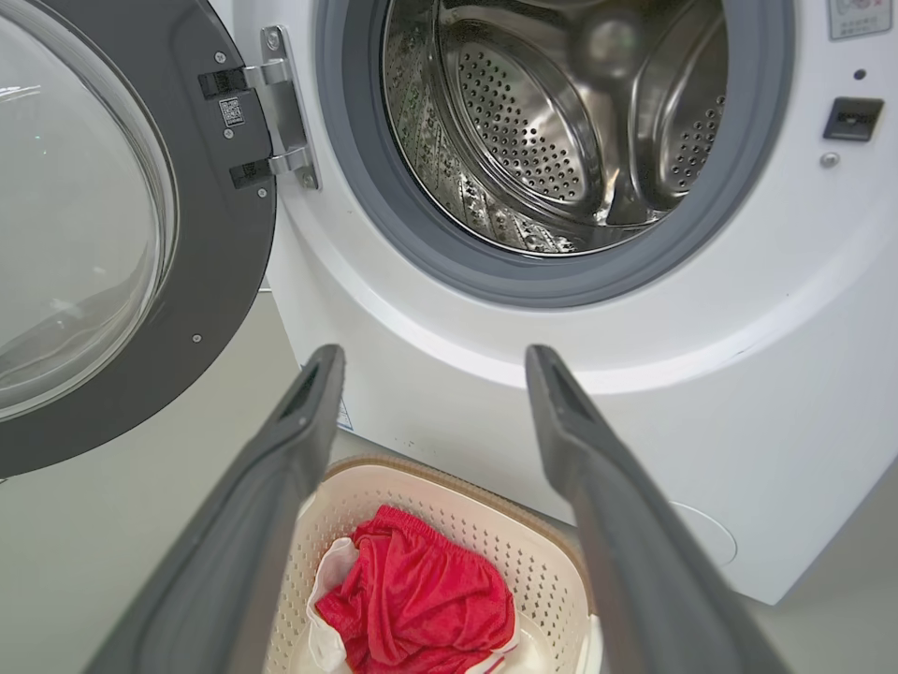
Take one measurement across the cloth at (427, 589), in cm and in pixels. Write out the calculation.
Actual span ≈ 19.3 cm
Opposite edges: (314, 589), (508, 589)
Span in pixels = 508 - 314 = 194 px
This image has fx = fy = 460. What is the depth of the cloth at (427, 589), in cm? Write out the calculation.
Distance from the camera = focal length * actual span / span in pixels = 460 * 19.3 / 194 = 45.8 cm
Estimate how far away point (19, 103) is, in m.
0.297
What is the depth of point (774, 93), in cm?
25.1
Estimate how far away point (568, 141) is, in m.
0.685
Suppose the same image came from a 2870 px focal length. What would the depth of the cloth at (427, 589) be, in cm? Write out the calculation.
Distance from the camera = focal length * actual span / span in pixels = 2870 * 19.3 / 194 = 285.5 cm
